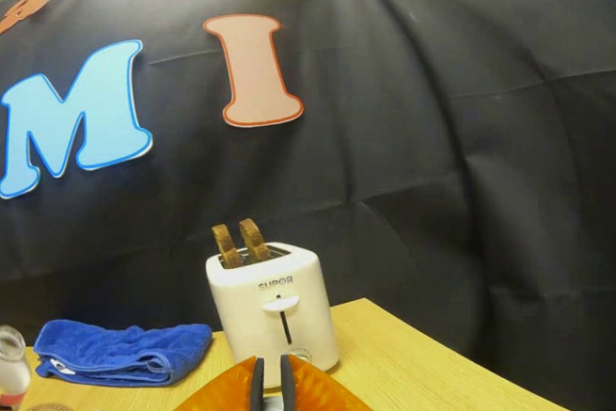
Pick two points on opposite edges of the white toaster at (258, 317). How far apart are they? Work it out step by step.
Real size ~ 11.2 cm
Edge pixels: (222, 326), (327, 301)
Size in the image = sqrt((327 - 222)**2 + (326 - 301)**2) = 108 px
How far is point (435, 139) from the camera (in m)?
0.444
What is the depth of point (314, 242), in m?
0.546
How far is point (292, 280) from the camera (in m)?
0.284
